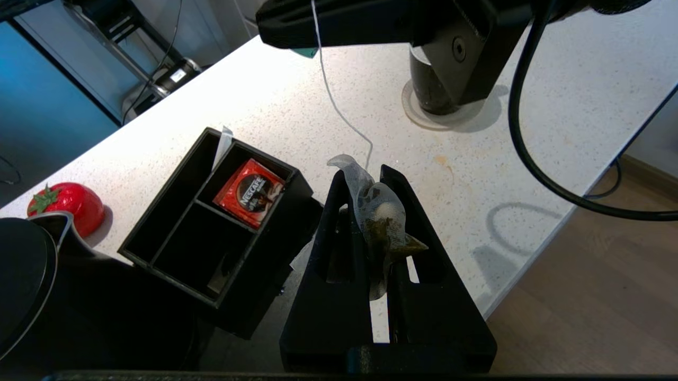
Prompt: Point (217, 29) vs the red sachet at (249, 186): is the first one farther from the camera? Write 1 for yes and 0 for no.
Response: 1

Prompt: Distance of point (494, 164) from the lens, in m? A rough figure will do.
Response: 0.43 meters, roughly.

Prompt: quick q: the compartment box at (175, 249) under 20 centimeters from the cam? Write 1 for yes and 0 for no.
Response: 0

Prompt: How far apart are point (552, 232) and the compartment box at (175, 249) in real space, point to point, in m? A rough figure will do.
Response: Estimated: 0.40 meters.

